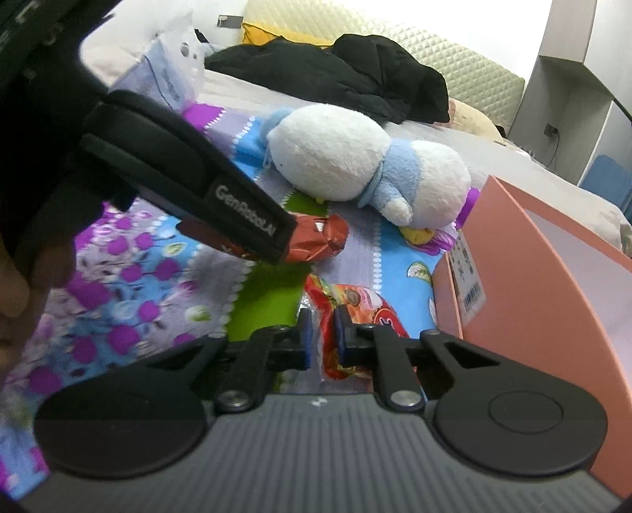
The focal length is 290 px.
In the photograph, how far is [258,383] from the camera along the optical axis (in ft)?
0.20

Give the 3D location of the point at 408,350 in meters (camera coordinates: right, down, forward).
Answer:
(0.028, 0.034, 0.087)

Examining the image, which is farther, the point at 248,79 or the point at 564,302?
the point at 248,79

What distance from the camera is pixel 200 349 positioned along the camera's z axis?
3.11 inches

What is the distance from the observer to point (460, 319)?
0.19m

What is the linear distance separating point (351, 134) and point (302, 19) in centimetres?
157.8

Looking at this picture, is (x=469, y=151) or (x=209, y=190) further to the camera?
(x=469, y=151)

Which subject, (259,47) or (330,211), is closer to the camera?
(330,211)

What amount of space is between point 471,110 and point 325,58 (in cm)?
68.1

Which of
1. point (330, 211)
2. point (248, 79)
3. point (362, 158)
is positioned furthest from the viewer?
point (248, 79)

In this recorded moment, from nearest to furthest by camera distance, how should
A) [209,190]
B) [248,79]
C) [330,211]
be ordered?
[209,190]
[330,211]
[248,79]

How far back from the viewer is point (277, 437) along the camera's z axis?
45mm

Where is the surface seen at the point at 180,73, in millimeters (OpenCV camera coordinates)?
(-176, -213, 292)

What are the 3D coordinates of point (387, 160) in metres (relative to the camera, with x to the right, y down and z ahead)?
(0.068, -0.085, 0.286)

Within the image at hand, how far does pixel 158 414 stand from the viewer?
0.149ft

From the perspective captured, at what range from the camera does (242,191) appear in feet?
0.31

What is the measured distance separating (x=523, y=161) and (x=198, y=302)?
0.87m

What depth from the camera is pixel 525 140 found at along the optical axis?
5.155ft

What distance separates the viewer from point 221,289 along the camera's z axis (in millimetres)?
202

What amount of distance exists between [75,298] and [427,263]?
0.31 m

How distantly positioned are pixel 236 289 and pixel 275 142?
174 millimetres

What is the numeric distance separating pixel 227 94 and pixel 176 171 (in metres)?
0.47

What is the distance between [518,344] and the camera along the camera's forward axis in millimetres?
118
